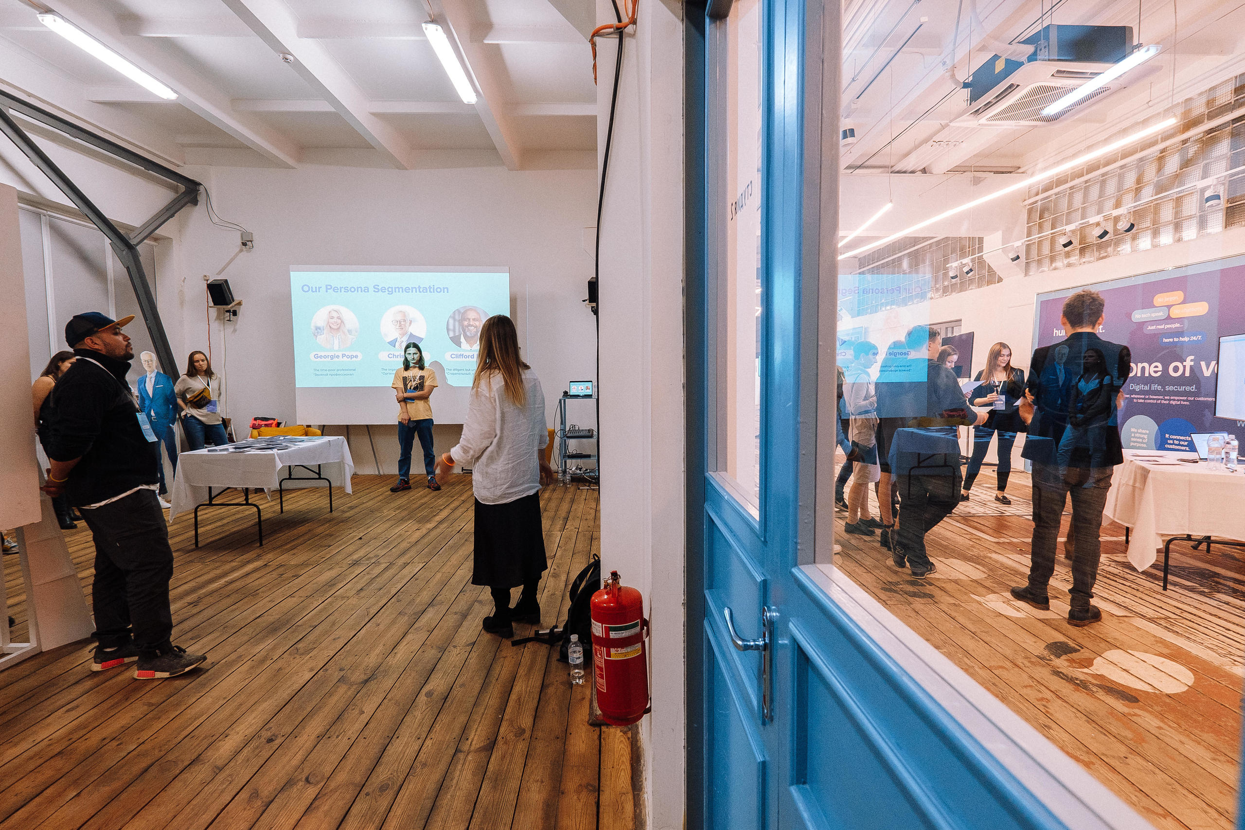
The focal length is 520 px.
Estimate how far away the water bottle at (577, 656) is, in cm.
239.2
